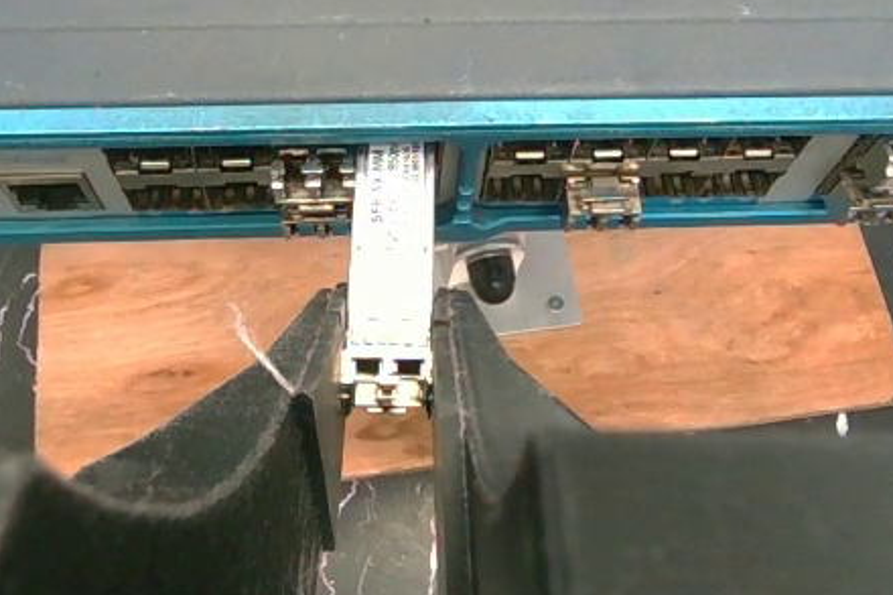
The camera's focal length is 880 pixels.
<question>real length of the plug at (x=392, y=256)? Answer in metres. Reply in plain English.</question>
<answer>Best guess, 0.043 metres.</answer>
<question>Verify: width of the plug at (x=392, y=256) > 0.03 metres? Write 1 for yes and 0 for no.</question>
<answer>0</answer>
<question>What is the distance between the camera and the plug at (x=392, y=256)? Answer in metres. Reply in plain English.</question>
<answer>Estimated at 0.135 metres.</answer>
